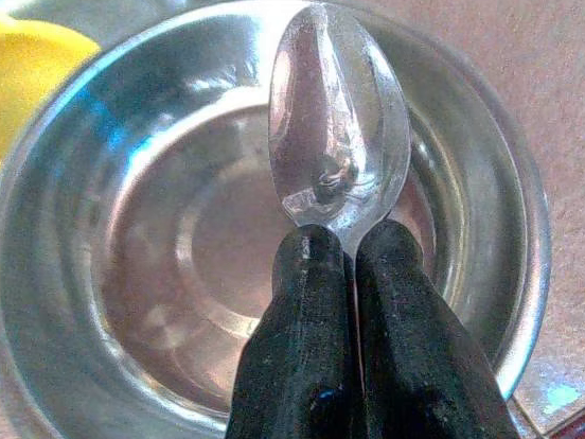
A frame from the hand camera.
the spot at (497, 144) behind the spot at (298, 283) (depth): 5.1 cm
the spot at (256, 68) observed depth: 15.2 cm
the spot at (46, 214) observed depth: 13.6 cm
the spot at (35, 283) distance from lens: 13.1 cm
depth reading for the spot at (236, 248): 14.8 cm
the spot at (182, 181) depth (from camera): 15.6 cm
